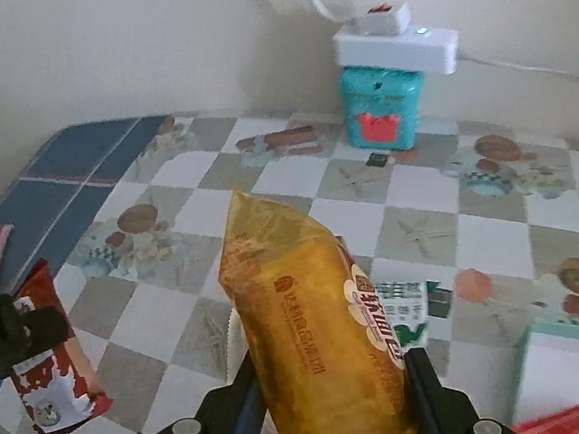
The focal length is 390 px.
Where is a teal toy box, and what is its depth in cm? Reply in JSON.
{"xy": [380, 108], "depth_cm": 34.9}
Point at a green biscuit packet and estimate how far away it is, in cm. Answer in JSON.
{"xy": [402, 310], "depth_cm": 25.0}
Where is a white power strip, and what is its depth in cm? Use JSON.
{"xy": [397, 42], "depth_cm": 30.3}
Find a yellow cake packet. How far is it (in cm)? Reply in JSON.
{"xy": [318, 351], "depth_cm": 10.0}
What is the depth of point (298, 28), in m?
0.372
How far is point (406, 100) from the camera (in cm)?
33.5
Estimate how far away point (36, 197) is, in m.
0.426
